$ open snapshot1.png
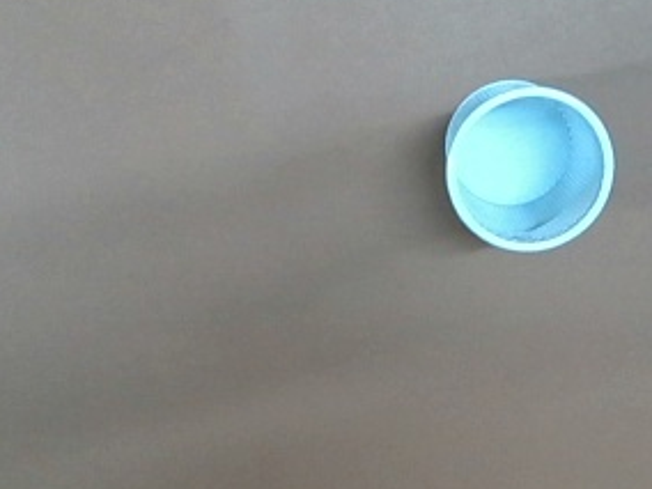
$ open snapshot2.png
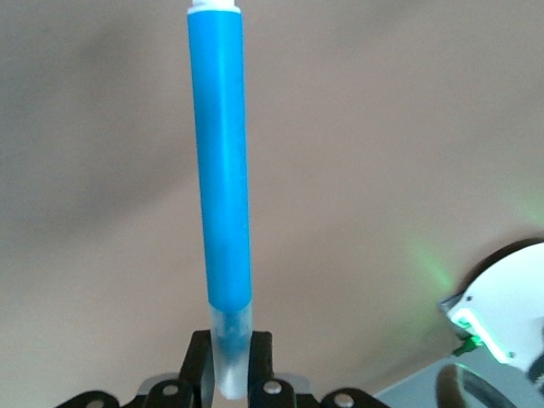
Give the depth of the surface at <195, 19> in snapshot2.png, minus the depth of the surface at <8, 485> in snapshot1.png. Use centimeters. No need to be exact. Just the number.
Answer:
-55
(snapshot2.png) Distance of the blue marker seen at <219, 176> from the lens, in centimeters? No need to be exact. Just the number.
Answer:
12
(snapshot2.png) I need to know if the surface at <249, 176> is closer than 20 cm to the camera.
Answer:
no
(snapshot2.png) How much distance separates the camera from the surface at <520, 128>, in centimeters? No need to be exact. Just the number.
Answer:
39
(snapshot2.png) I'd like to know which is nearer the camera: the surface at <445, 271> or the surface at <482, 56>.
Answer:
surface at <482, 56>
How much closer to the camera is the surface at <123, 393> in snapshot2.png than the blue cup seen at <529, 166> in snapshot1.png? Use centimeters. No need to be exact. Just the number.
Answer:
8
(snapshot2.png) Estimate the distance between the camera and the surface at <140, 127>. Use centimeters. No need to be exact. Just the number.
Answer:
28
